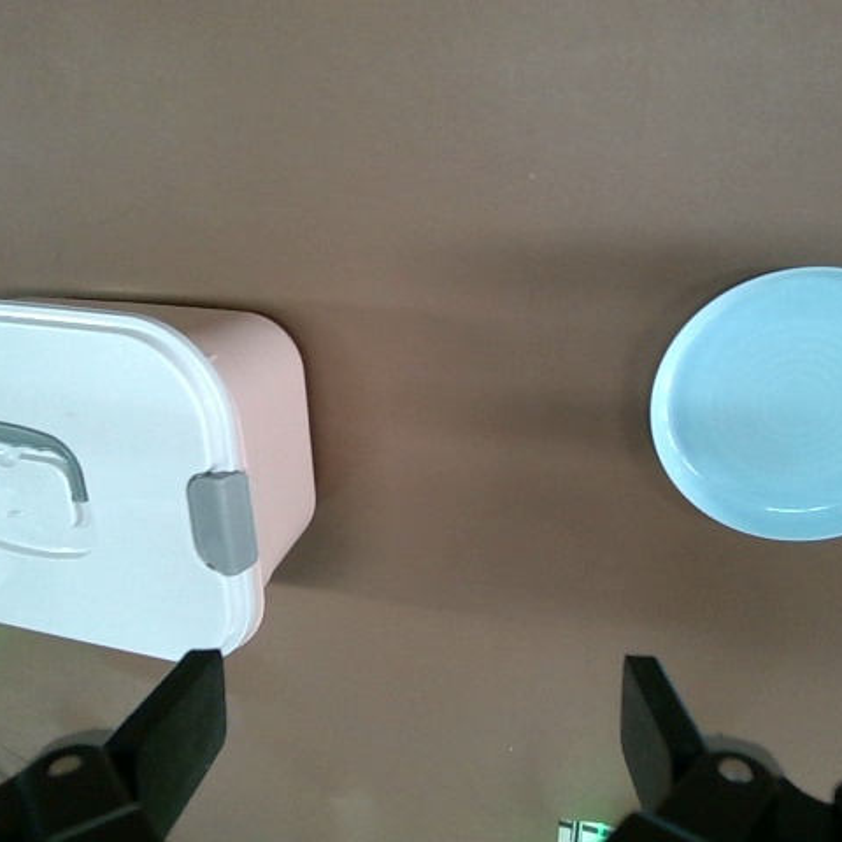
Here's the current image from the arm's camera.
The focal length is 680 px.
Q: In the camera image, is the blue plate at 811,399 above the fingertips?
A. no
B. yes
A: B.
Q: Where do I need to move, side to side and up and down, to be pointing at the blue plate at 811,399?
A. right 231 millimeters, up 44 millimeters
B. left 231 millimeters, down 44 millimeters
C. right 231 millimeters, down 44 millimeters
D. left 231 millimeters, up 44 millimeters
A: A.
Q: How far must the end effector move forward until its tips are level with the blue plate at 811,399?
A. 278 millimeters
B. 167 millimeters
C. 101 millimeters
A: A.
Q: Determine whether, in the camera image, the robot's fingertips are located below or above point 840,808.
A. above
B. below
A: A.
